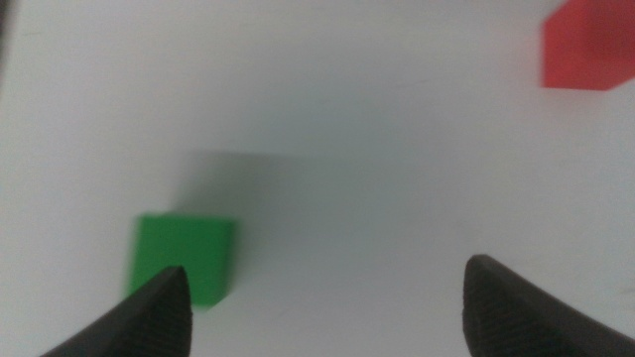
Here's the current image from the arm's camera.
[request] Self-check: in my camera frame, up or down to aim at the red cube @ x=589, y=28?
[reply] Up.
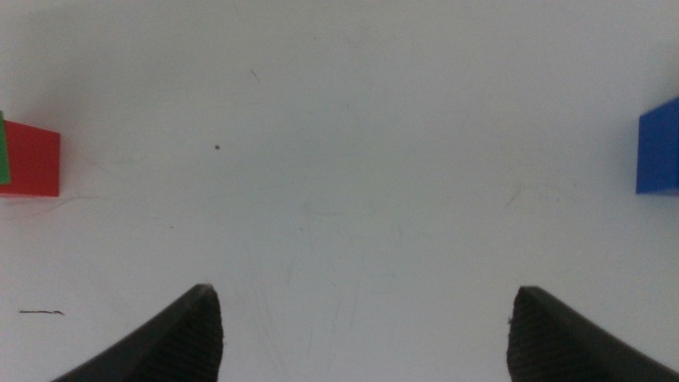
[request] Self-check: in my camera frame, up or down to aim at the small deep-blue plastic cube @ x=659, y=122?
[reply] Up.
